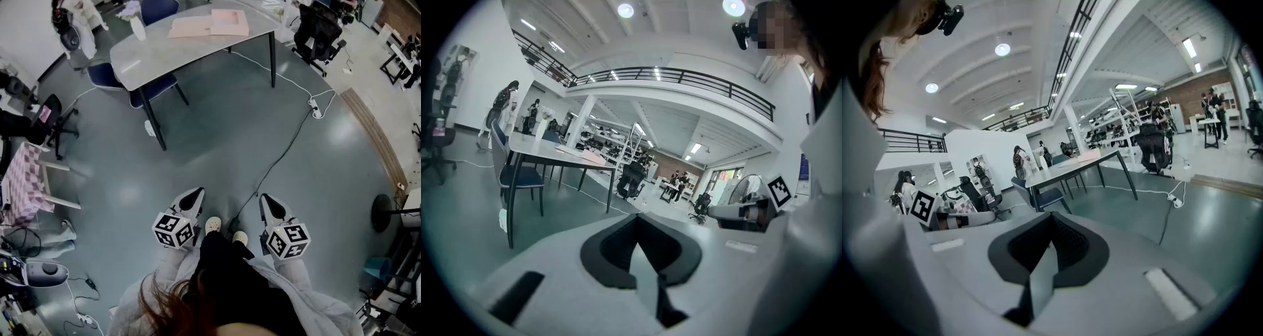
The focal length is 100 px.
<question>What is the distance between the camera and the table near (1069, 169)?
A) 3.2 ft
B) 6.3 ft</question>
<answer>A)</answer>
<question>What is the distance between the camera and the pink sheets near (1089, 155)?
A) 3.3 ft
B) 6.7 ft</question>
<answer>A)</answer>
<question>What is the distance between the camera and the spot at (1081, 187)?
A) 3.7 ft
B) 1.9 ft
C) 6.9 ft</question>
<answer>C)</answer>
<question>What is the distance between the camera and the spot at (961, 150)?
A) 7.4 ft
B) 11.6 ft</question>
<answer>B)</answer>
